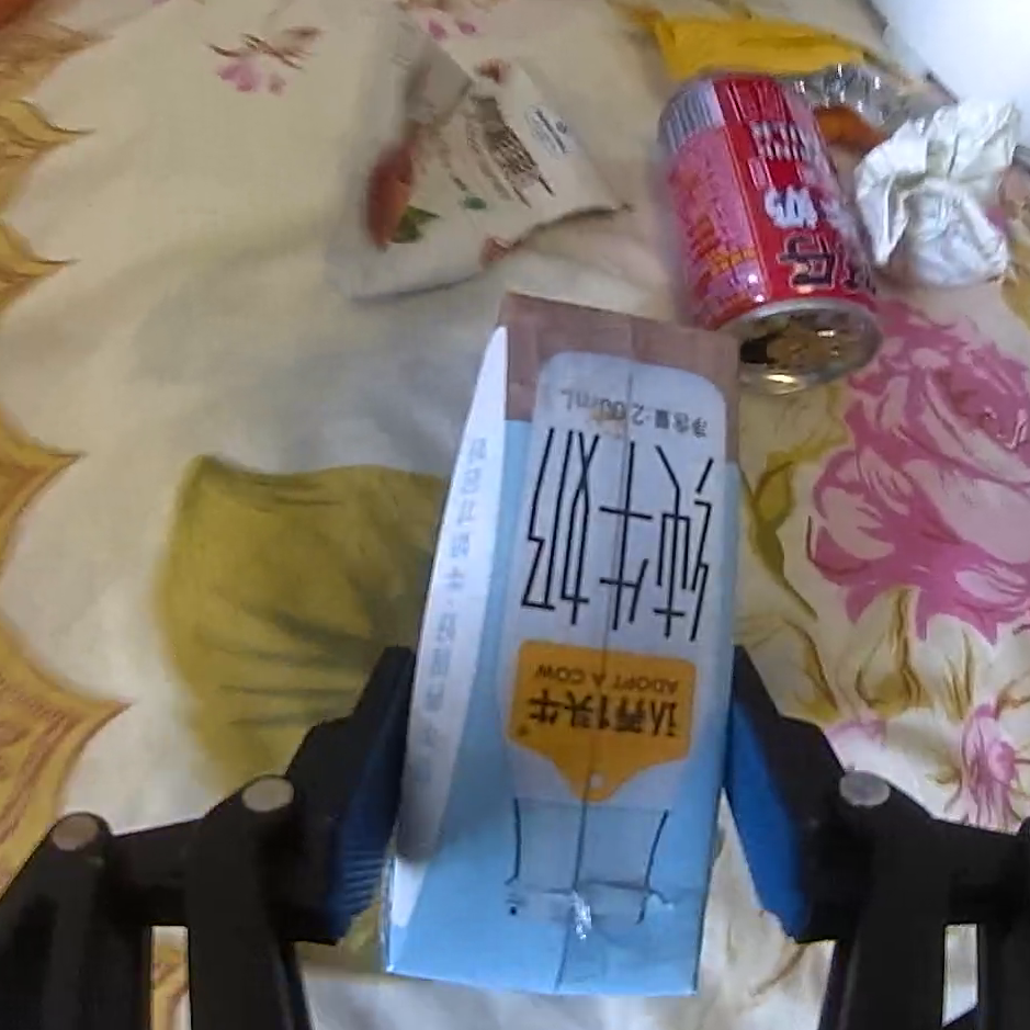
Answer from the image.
- The blue-and-white milk carton width (centimeters)?
- About 4.8 cm.
- how far is the torn snack wrapper located at (470, 166) from the blue-and-white milk carton located at (591, 626) in real life
(in centimeters)
- About 13.7 cm.
- Length of the straight line joining the crumpled white tissue located at (936, 190) and the red drink can located at (757, 210) (centimeters)?
- About 6.4 cm.
